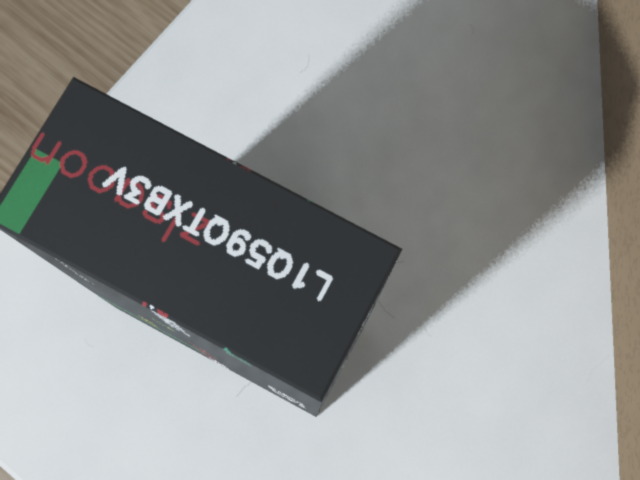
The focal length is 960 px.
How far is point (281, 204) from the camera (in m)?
0.215
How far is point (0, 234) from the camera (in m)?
0.366
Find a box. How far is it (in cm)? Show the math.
Position in the image: (196, 244)
Edge pixels: (24, 156), (360, 333)
Apparent span = sqrt((360 - 24)^2 + (333 - 156)^2) = 380 px
Actual span ≈ 8.6 cm
Distance from the camera = focal length * actual span / apparent span = 960 * 8.6 / 380 = 21.7 cm
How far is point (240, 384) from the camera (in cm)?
35.6
